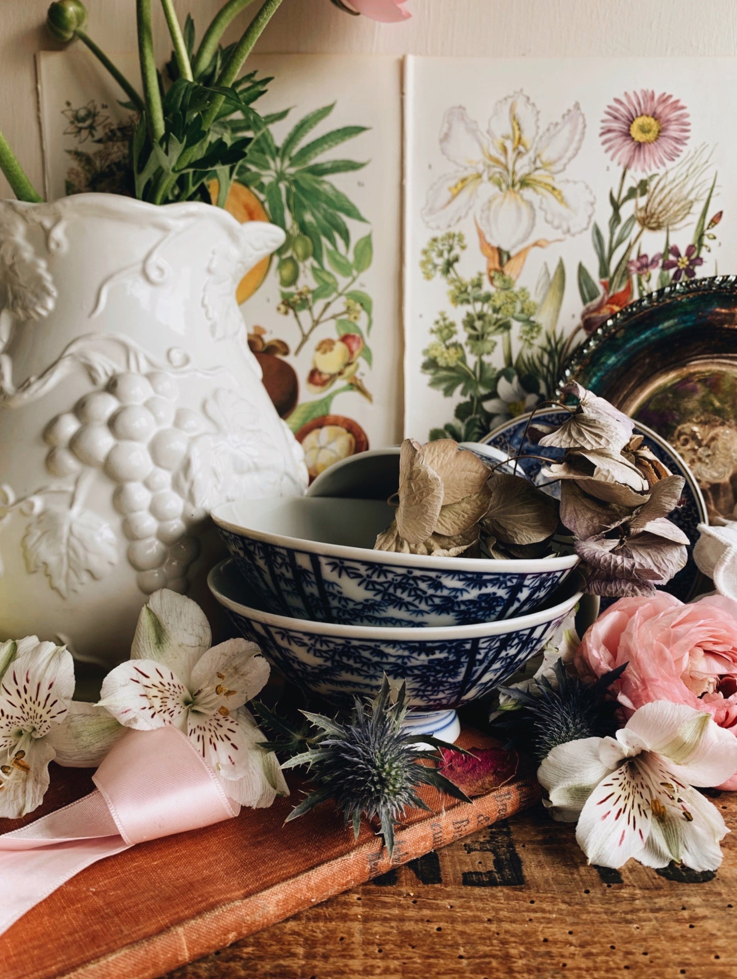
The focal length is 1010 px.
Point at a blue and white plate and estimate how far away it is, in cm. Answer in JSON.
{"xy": [651, 442], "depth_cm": 43.3}
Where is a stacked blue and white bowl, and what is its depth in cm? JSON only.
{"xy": [379, 597], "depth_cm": 32.6}
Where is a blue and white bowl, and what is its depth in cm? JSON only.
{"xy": [393, 650], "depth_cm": 32.5}
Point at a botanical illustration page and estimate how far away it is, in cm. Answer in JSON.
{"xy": [315, 210], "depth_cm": 47.2}
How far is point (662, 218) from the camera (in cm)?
48.0
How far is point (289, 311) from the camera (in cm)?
48.1
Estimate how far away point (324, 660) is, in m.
0.33
